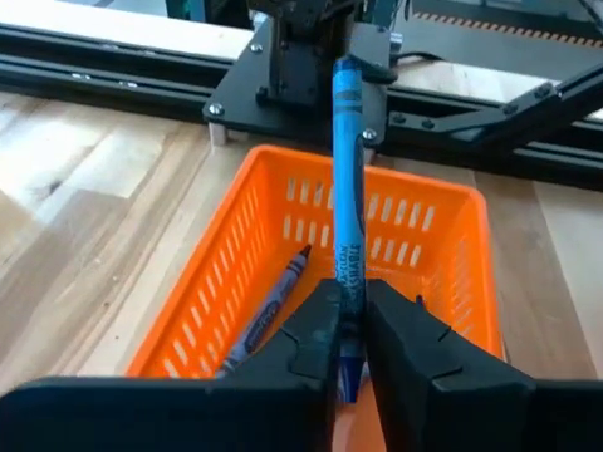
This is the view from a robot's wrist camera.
1. If the photo were rotated 360 degrees, which side would the orange tray at (429,252) end up on, right or left?
right
2. If we cropped this photo down to only its left half, would the part of the orange tray at (429,252) still be in it?
no
